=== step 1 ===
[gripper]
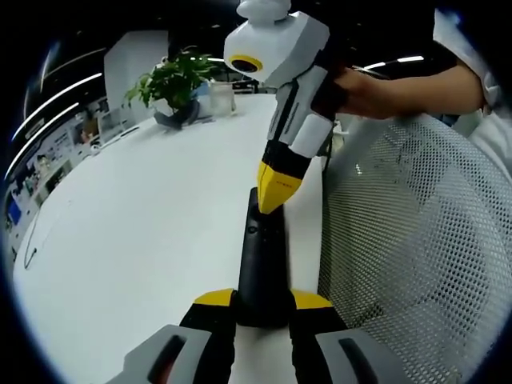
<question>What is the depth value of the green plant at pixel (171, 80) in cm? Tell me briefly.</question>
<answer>Looks like 41.5 centimeters.</answer>
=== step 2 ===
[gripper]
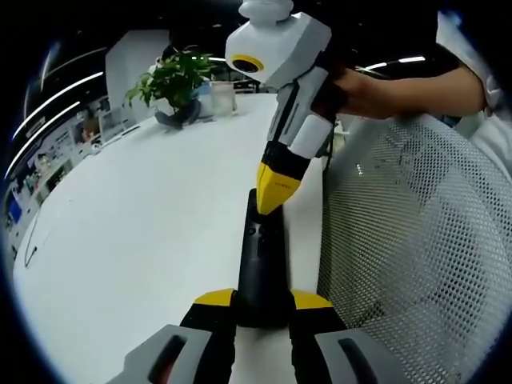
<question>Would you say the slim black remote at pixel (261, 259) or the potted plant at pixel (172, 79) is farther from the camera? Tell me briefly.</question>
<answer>The potted plant is farther.</answer>
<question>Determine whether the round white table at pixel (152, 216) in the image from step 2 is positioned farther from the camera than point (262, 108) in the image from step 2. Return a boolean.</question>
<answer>false</answer>
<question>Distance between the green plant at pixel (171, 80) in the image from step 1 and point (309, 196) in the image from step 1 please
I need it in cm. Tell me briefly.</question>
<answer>It comes to 62.2 centimeters.</answer>
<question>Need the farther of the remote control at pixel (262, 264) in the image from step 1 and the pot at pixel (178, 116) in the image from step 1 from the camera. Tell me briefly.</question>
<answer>That's the pot.</answer>
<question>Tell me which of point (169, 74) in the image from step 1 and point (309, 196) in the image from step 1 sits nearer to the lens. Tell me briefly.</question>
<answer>Point (309, 196) in the image from step 1 is the nearer one.</answer>
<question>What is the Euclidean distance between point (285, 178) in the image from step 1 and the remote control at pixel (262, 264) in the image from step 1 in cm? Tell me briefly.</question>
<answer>Just about 7.1 centimeters.</answer>
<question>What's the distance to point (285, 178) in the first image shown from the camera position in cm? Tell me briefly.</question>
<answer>Looks like 13.0 centimeters.</answer>
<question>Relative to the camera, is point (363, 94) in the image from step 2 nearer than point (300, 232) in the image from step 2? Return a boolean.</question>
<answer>true</answer>
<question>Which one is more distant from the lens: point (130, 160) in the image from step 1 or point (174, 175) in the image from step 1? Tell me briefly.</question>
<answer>Point (130, 160) in the image from step 1, I'd say.</answer>
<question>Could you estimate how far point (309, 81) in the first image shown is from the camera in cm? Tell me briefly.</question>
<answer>Estimated at 9.0 centimeters.</answer>
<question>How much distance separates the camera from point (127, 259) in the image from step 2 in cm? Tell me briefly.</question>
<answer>The camera is 14.1 centimeters from point (127, 259) in the image from step 2.</answer>
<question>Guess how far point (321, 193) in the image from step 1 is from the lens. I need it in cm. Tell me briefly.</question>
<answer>I'd estimate 21.4 centimeters.</answer>
